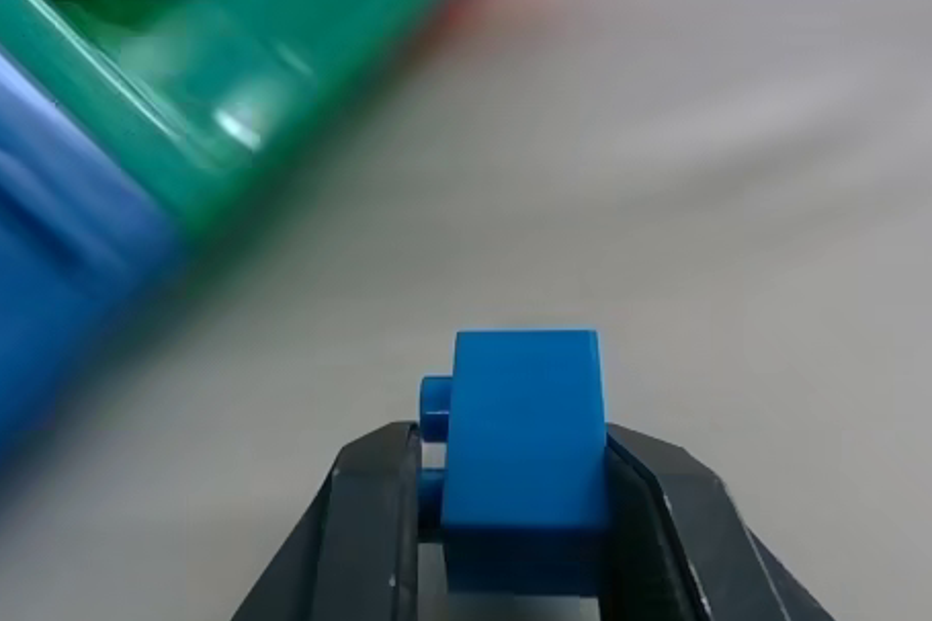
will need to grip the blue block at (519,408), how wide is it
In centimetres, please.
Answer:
roughly 1.7 cm
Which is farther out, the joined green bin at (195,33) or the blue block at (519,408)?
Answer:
The joined green bin is further.
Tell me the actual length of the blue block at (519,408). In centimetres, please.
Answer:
It's 3.1 cm long.
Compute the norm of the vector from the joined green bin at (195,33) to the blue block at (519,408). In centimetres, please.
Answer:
Somewhere around 9.1 cm.
